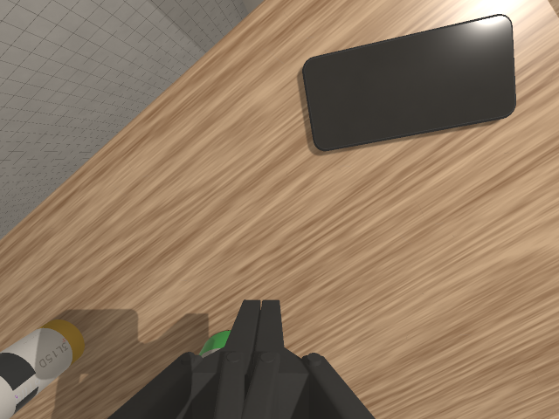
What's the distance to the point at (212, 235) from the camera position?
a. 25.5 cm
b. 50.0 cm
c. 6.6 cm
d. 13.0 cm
a
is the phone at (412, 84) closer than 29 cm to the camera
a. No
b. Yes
b
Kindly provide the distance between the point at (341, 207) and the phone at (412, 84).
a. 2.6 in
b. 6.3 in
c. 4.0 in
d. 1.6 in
c
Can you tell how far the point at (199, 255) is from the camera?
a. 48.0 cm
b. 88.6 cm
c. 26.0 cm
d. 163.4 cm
c
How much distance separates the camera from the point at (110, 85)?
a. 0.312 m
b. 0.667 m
b
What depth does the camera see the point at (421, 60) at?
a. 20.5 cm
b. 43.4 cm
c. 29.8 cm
a
